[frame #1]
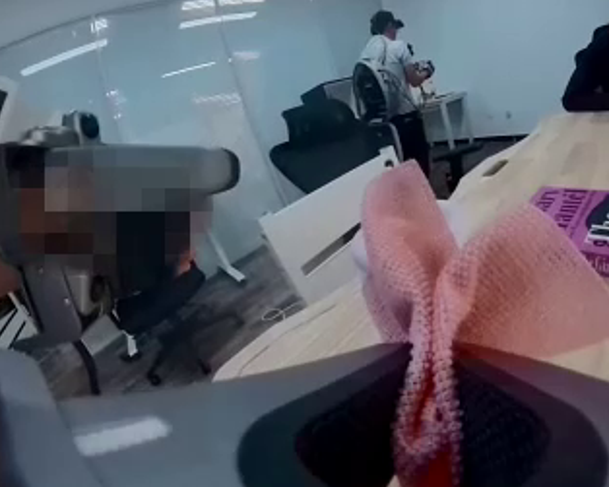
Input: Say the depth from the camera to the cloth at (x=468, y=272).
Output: 9 centimetres.
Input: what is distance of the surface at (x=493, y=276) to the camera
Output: 9 centimetres.
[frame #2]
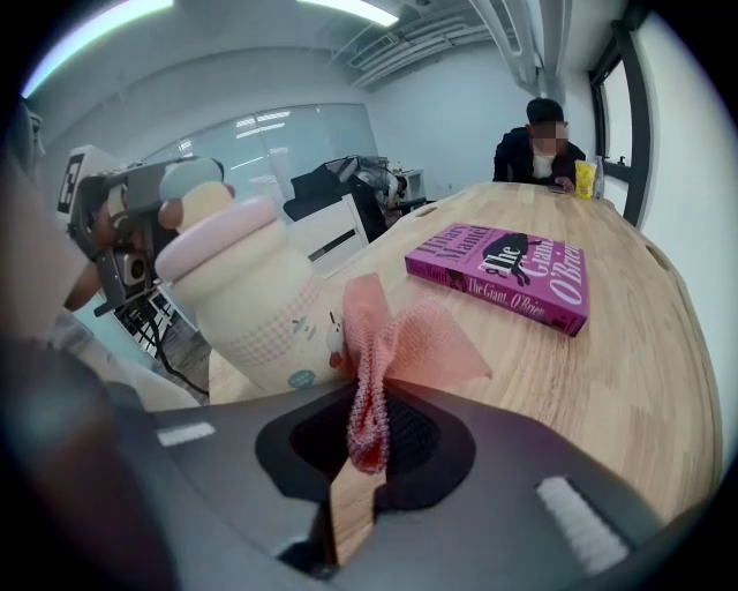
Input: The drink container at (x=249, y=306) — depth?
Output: 6 centimetres.
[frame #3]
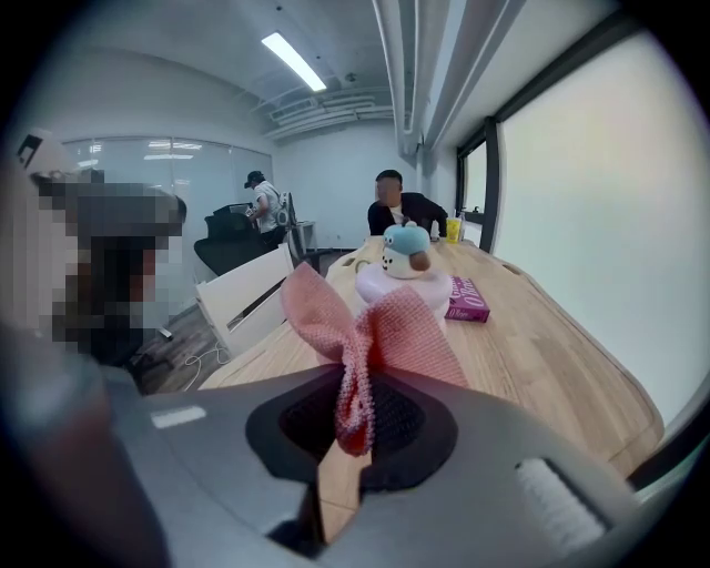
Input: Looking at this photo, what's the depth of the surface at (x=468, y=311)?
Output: 29 centimetres.
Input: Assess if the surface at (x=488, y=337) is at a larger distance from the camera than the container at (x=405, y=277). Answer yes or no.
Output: Yes.
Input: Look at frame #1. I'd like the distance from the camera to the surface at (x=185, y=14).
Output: 224 centimetres.
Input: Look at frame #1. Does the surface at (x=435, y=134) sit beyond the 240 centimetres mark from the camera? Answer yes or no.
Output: Yes.
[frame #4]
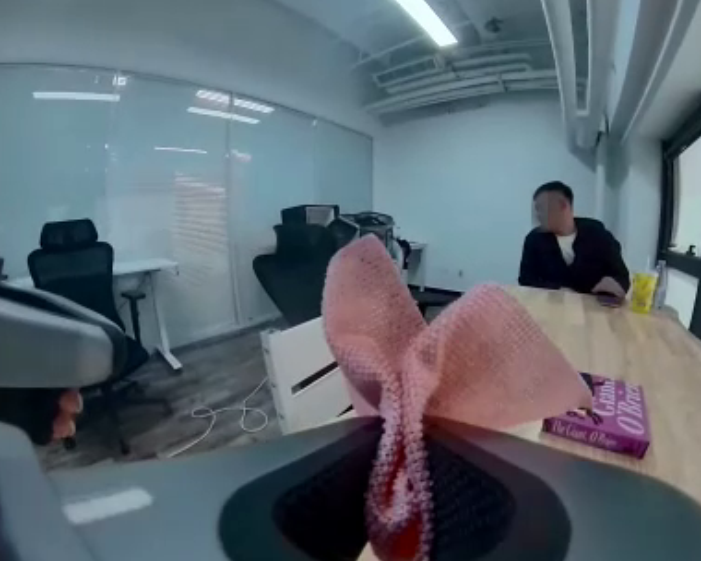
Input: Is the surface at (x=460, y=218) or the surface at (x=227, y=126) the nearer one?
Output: The surface at (x=227, y=126).
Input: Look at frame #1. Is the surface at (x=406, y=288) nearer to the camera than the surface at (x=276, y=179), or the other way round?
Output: The surface at (x=406, y=288).
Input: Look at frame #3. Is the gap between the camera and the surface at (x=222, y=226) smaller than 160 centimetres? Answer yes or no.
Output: Yes.
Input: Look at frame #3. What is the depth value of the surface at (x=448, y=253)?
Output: 75 centimetres.
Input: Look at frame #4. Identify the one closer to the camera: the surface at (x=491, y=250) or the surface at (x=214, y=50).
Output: The surface at (x=214, y=50).
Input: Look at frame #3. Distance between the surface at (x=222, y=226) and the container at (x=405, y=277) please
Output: 113 centimetres.
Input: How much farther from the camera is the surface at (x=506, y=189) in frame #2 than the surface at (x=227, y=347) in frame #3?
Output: 29 centimetres.
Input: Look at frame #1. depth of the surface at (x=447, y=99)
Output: 279 centimetres.
